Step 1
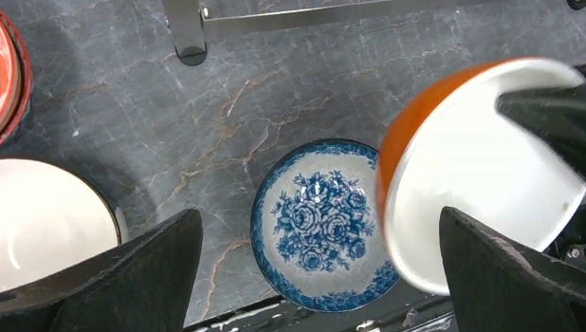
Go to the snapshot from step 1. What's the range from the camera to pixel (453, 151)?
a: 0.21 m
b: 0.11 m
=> a
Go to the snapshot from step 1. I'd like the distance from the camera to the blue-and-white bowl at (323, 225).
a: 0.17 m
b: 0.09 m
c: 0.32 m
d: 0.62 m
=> c
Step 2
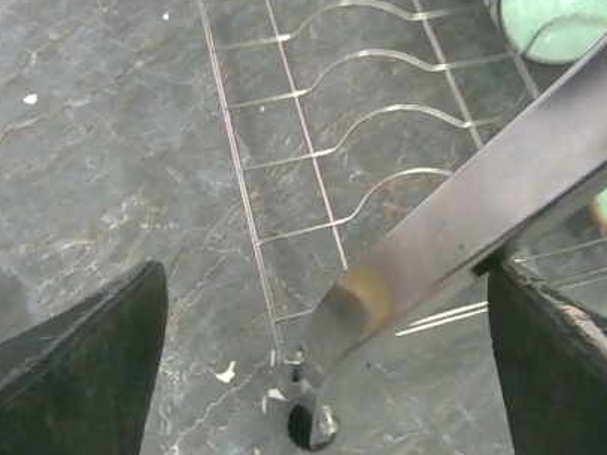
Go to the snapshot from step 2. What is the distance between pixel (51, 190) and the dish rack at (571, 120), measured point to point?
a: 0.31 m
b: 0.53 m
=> a
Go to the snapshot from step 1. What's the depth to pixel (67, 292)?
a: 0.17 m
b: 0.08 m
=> b
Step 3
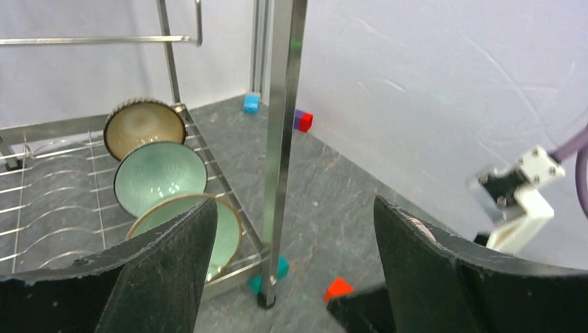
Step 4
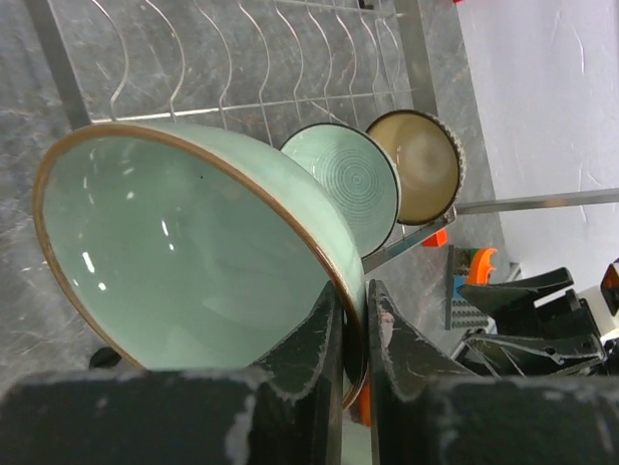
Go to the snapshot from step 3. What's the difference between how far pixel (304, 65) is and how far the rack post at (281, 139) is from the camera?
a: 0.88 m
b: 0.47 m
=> b
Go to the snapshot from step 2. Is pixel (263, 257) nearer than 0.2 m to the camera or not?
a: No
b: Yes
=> a
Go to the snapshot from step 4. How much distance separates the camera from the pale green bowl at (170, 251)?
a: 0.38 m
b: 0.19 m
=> b
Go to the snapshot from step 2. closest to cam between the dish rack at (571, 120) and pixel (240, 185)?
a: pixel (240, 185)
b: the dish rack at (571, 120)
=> b
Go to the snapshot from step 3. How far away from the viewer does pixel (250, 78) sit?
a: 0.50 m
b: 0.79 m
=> b
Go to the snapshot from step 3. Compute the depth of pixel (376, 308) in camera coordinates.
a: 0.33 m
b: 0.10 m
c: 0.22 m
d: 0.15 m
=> c
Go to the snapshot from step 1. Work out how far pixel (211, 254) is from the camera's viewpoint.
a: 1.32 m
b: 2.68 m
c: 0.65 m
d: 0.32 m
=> d
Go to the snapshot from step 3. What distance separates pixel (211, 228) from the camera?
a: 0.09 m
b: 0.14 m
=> b
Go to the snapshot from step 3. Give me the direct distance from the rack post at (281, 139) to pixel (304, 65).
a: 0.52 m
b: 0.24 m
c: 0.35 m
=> a
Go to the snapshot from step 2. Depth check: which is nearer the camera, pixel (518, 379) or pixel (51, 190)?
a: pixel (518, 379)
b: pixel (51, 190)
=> a
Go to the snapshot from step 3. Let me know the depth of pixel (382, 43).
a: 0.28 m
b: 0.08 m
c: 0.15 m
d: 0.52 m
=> d
